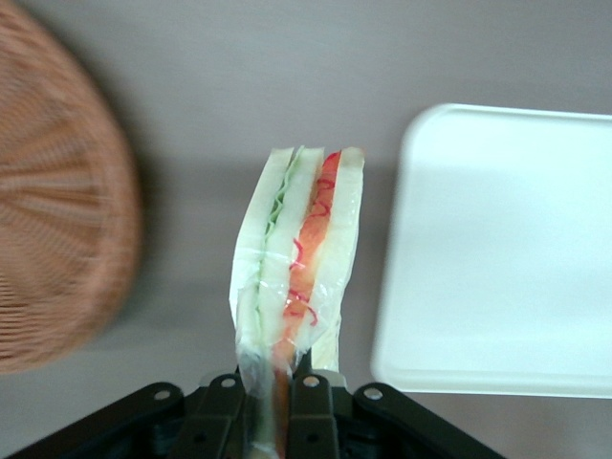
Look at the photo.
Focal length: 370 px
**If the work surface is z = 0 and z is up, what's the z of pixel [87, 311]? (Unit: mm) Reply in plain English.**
Relative to the work surface, the height of pixel [87, 311] is 44 mm.

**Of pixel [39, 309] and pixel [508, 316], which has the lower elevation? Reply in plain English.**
The one that's lower is pixel [508, 316].

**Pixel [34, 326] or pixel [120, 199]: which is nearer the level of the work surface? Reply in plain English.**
The one that's lower is pixel [34, 326].

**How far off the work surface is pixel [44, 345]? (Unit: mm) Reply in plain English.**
Relative to the work surface, the height of pixel [44, 345] is 46 mm.

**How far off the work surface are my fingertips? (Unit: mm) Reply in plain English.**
The fingertips are 162 mm off the work surface.

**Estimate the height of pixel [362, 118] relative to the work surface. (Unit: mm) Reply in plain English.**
Pixel [362, 118] is 0 mm above the work surface.

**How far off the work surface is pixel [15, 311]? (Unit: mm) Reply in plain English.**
Measured up from the work surface, pixel [15, 311] is at 21 mm.

